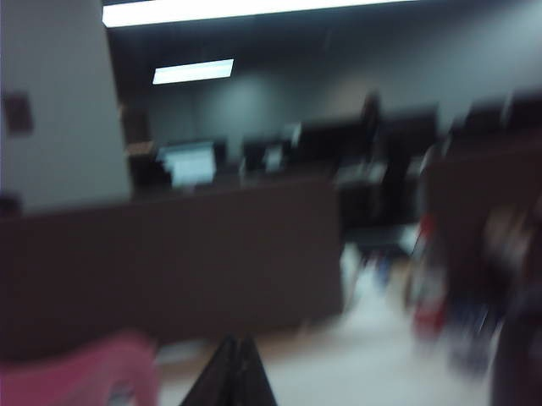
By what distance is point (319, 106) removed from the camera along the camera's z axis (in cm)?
420.2

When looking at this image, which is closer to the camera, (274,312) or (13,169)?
(274,312)

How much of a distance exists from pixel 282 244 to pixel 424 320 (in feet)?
1.155

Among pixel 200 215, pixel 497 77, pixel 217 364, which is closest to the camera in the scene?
pixel 217 364

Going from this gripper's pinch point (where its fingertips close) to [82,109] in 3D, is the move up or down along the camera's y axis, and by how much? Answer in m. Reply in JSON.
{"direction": "up", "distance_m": 0.622}

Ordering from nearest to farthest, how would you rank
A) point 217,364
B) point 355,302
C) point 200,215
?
point 217,364 → point 200,215 → point 355,302

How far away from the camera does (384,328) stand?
95.3 cm

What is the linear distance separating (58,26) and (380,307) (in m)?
2.465

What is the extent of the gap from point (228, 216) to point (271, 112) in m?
3.604

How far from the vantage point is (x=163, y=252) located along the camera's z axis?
2.742 feet

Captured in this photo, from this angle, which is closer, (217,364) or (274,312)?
(217,364)

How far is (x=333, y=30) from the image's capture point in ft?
13.408

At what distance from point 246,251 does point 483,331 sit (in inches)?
19.75

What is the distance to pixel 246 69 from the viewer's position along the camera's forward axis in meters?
4.272

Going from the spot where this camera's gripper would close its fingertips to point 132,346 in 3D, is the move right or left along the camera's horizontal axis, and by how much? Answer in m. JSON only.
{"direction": "left", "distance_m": 0.174}

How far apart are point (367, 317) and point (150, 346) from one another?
0.547 metres

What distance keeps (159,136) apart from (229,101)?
0.895 m

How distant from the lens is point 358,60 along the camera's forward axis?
13.376ft

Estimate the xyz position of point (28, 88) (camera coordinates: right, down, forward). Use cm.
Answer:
(-150.4, -69.0, 234.7)

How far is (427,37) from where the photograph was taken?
3907 millimetres

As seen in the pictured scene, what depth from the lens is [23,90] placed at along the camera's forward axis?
2.341 m

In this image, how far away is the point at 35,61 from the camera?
2.340 metres

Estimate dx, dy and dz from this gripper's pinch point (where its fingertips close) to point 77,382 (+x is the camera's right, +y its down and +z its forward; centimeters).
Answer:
(-21.6, 16.8, 34.2)

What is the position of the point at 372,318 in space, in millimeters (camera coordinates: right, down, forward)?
(253, 306, 1013)

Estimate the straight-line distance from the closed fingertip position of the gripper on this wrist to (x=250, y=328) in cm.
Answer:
82.5

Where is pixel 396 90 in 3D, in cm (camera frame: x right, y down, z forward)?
(125.6, -116.3, 401.6)

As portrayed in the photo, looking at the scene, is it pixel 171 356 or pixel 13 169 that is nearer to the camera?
pixel 171 356
